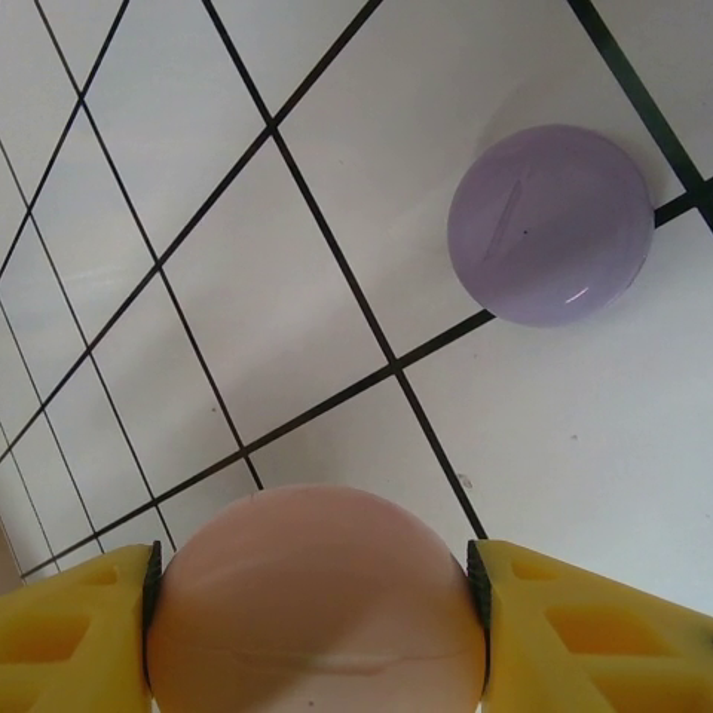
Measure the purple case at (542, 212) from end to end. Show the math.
Real span ~ 4.7 cm
Opposite edges: (506, 139), (592, 310)
Span in the image = sqrt((592 - 506)**2 + (310 - 139)**2) = 191 px
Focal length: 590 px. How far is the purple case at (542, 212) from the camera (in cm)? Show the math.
Distance from the camera = focal length * real span / span in the image = 590 * 4.7 / 191 = 14.5 cm
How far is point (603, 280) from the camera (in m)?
0.136
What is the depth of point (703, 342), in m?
0.139
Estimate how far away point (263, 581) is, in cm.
7.7
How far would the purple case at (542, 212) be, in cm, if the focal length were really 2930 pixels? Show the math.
Distance from the camera = focal length * real span / span in the image = 2930 * 4.7 / 191 = 72.1 cm
